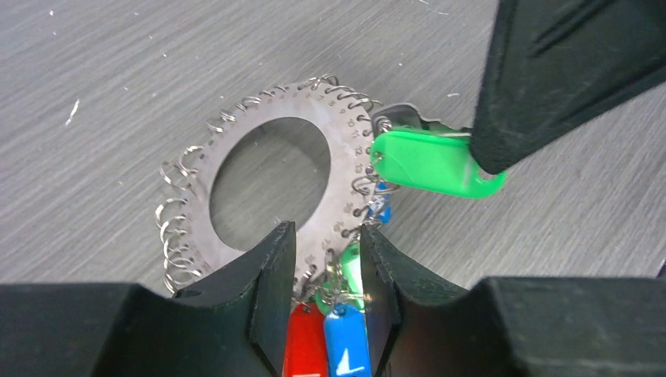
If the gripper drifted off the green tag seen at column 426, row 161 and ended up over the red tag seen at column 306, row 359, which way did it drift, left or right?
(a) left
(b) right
a
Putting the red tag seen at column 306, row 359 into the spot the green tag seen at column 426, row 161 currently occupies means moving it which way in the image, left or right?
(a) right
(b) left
a
